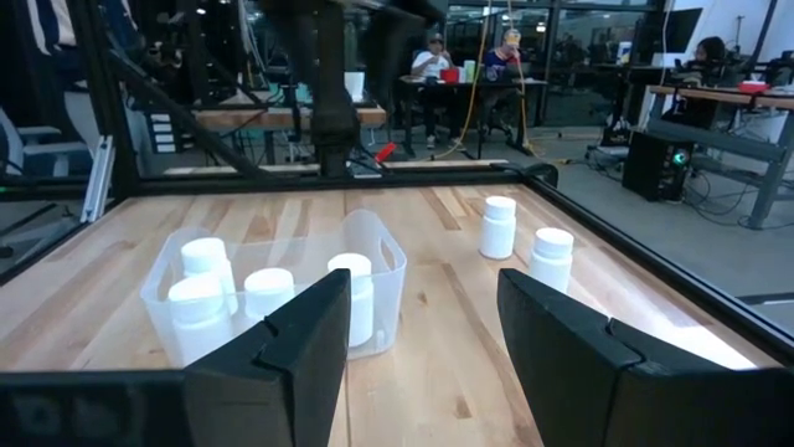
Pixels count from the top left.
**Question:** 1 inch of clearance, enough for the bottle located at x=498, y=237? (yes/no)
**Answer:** no

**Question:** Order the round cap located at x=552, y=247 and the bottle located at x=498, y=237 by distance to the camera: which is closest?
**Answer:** the round cap

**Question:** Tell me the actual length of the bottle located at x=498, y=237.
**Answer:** approx. 3 inches

